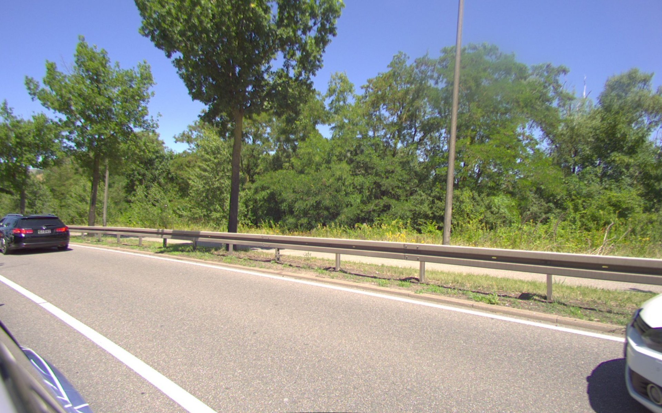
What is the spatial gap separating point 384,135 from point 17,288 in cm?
2329

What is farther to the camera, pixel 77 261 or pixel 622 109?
pixel 622 109

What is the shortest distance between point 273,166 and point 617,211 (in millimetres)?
26981

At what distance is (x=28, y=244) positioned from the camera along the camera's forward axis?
11091 mm

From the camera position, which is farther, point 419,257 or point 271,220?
point 271,220

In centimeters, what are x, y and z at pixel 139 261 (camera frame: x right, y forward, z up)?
(-543, 1001, -159)

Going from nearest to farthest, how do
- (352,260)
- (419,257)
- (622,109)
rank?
1. (419,257)
2. (352,260)
3. (622,109)

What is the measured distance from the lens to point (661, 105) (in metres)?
21.1

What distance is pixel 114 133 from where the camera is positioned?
1850 cm

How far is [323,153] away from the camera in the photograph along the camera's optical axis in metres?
22.6

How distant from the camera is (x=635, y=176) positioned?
61.7 ft

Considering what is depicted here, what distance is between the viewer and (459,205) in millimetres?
15945

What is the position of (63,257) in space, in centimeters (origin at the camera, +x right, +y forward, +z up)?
(-852, 1116, -166)

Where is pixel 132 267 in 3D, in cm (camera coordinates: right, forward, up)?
(-496, 884, -156)

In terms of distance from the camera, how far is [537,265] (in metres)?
4.81

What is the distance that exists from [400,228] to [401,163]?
20.2ft

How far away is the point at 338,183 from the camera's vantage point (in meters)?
19.7

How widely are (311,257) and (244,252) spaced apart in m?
2.95

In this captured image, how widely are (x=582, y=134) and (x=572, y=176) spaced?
2536 millimetres

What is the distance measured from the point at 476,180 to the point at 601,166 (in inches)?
253

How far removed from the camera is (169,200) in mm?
30305

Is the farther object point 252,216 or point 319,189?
point 252,216

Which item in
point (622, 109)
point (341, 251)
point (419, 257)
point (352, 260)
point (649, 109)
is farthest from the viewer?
point (649, 109)
